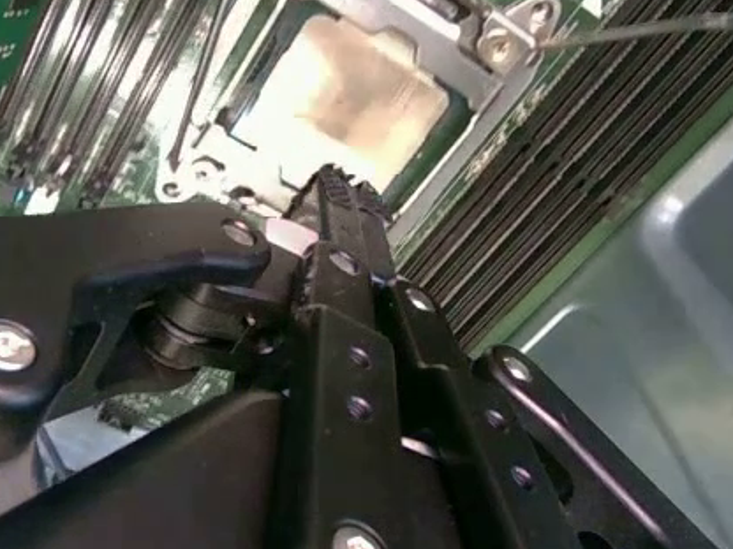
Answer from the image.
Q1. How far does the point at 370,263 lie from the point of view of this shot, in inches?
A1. 5.5

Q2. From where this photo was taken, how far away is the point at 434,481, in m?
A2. 0.090

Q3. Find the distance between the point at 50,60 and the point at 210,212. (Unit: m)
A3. 0.089

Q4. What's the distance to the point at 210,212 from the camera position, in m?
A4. 0.114

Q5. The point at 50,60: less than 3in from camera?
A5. Nope

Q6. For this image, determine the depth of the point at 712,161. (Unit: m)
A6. 0.201

